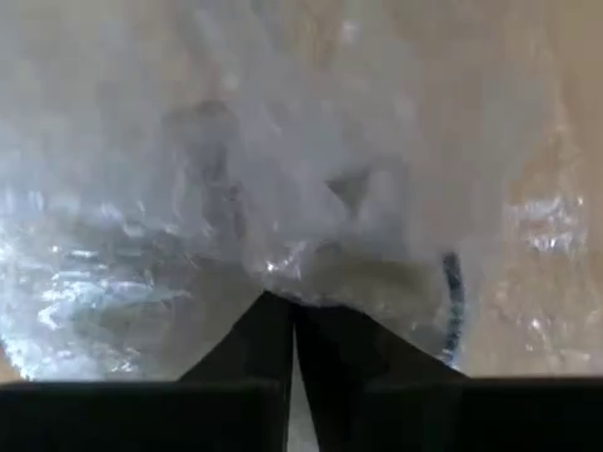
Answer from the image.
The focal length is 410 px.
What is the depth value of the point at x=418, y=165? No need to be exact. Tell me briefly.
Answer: 193 mm, roughly.
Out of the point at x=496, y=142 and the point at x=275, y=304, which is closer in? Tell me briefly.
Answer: Pretty sure it's the point at x=275, y=304.
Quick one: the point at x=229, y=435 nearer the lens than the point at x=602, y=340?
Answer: yep
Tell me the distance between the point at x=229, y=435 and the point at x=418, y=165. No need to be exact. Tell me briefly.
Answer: About 176 mm, straight-line.
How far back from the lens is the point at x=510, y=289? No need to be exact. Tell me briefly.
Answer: Maybe 189 mm.
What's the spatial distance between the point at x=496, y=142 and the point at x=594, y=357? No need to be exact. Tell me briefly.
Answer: They're about 100 mm apart.
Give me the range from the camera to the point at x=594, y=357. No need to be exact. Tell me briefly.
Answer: About 185 mm from the camera.
